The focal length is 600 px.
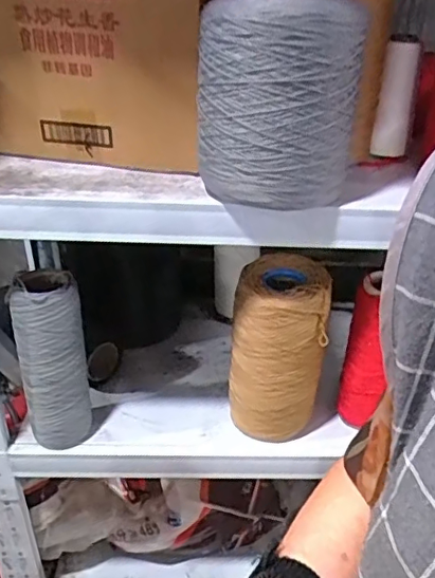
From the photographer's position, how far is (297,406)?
3.227ft

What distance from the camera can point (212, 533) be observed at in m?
1.270

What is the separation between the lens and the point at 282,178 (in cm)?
69.9

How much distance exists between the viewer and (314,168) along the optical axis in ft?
2.309

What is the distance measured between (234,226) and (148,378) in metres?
0.483

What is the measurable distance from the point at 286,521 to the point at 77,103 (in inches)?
39.69

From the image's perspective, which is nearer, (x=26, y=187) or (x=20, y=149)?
(x=26, y=187)

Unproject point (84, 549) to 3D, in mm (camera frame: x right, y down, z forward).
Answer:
(-283, 556, 1265)

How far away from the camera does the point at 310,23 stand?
63.4 centimetres

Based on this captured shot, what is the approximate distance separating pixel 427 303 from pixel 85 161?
675 mm

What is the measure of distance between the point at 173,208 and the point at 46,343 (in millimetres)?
300

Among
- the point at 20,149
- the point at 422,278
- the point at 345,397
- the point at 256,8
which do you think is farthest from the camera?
the point at 345,397

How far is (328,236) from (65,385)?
0.468 m

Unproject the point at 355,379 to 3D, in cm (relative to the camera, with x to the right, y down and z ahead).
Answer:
(22.9, 15.2, 98.5)

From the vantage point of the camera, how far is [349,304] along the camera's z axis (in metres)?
1.338

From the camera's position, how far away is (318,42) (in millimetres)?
638

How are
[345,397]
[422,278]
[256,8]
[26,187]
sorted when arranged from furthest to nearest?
[345,397]
[26,187]
[256,8]
[422,278]

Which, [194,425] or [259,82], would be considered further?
[194,425]

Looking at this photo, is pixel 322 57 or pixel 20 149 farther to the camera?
pixel 20 149

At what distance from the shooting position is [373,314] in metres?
0.920

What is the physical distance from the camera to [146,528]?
1.247 meters

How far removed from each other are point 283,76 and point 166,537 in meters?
0.942

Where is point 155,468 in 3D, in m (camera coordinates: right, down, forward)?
(-0.106, 0.306, 1.014)
